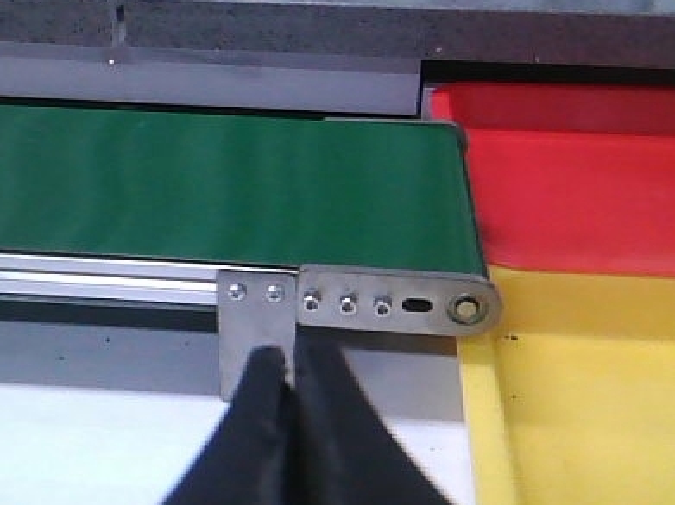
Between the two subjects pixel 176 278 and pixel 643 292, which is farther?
pixel 643 292

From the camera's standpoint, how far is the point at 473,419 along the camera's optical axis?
33.8cm

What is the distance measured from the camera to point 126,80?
0.640 meters

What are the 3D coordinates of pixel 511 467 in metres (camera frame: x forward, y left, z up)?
(0.320, -0.062, -0.077)

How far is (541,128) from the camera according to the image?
0.626 metres

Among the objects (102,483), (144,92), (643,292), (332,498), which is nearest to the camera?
(332,498)

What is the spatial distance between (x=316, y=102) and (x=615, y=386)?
33.4 cm

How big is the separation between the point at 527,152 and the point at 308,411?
0.527 meters

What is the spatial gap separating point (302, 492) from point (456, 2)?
548mm

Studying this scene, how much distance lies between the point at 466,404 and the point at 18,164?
0.243 meters

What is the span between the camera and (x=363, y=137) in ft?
1.498

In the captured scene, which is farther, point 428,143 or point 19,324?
point 428,143

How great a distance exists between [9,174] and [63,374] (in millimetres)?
100

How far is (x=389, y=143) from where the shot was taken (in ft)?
1.473

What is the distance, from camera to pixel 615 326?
42.1 centimetres

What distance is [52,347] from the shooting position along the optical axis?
1.333 ft

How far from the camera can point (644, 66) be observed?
590 mm

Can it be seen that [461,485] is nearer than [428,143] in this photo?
Yes

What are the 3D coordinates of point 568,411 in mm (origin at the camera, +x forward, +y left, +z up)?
(379, -98, -67)

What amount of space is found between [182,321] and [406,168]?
0.136 metres

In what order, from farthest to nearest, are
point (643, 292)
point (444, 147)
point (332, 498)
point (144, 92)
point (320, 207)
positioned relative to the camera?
1. point (144, 92)
2. point (444, 147)
3. point (643, 292)
4. point (320, 207)
5. point (332, 498)

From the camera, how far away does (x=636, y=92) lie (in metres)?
0.608

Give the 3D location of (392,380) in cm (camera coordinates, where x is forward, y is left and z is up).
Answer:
(39.6, -2.5, -5.8)
